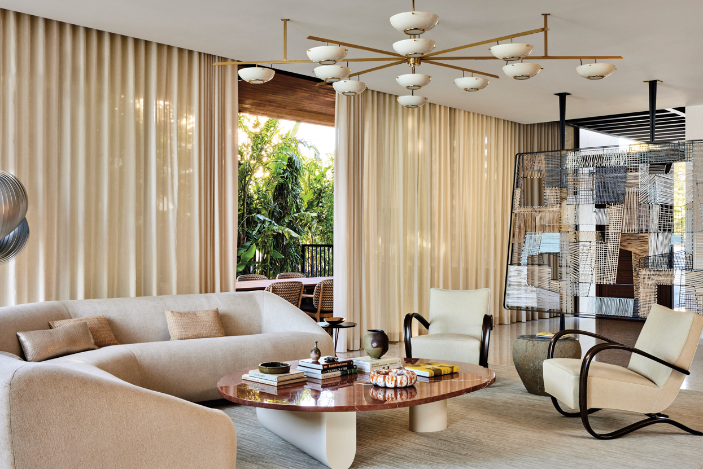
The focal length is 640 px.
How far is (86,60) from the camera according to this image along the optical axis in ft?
16.7

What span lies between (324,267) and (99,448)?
9.17 metres

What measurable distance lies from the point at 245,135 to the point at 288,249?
7.27 ft

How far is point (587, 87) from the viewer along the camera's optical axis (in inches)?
273

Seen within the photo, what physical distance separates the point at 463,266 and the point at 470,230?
20.3 inches

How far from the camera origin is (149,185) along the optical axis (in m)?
5.43

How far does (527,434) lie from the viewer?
12.9 feet

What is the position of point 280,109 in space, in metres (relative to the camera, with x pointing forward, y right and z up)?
(7.66, -0.85, 1.50)

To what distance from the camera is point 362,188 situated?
283 inches

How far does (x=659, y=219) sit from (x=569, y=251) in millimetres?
907

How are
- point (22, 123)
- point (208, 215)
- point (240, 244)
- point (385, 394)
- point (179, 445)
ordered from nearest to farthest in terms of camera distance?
point (179, 445) < point (385, 394) < point (22, 123) < point (208, 215) < point (240, 244)

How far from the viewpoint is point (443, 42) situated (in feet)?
17.5

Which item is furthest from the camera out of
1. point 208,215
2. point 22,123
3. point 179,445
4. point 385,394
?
point 208,215

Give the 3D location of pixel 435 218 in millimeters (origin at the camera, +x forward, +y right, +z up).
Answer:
(8180, 1083, 210)

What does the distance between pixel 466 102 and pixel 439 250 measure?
189 centimetres

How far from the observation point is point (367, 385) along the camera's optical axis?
3664 mm

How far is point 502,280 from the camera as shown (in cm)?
942

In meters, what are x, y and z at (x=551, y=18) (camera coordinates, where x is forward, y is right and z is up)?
(4.72, 1.48, 1.59)

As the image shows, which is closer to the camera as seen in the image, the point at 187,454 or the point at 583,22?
the point at 187,454

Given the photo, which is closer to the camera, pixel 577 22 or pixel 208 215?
pixel 577 22

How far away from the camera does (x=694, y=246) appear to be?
19.9 feet

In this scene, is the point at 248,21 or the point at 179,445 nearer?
the point at 179,445

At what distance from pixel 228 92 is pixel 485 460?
402 centimetres
